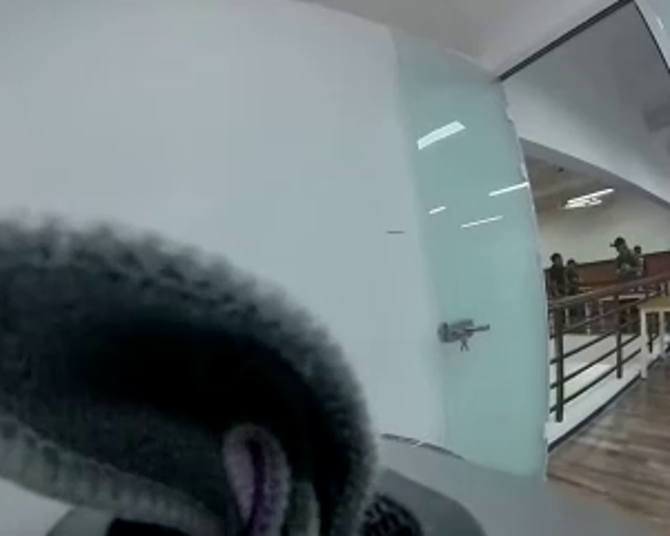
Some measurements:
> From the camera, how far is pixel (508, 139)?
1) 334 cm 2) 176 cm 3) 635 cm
2
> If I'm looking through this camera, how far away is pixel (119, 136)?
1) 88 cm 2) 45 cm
1
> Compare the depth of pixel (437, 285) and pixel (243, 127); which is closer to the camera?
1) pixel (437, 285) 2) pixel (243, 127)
2
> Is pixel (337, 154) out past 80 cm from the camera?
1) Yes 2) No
1
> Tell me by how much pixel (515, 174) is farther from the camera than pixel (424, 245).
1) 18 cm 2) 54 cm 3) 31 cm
3
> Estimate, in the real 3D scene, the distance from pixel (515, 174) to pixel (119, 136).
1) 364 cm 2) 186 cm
2
